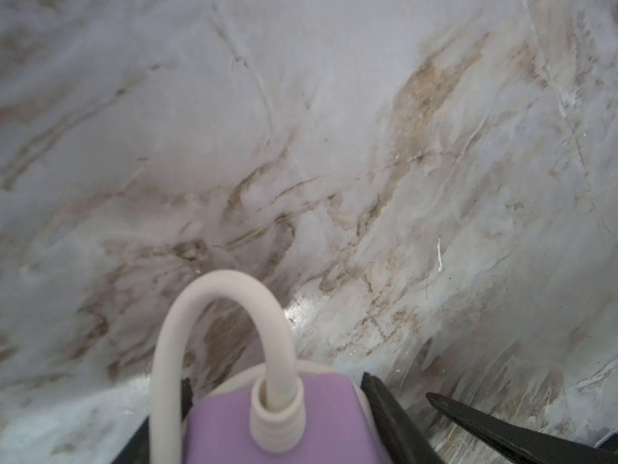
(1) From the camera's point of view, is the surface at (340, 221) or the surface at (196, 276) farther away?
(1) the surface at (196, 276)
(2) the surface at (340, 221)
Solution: 2
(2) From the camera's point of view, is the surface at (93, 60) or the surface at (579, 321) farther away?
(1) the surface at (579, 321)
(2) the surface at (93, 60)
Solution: 1
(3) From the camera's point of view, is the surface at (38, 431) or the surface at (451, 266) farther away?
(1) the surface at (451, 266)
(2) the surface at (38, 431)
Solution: 1
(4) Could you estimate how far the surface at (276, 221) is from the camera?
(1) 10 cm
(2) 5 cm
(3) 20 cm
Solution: 1
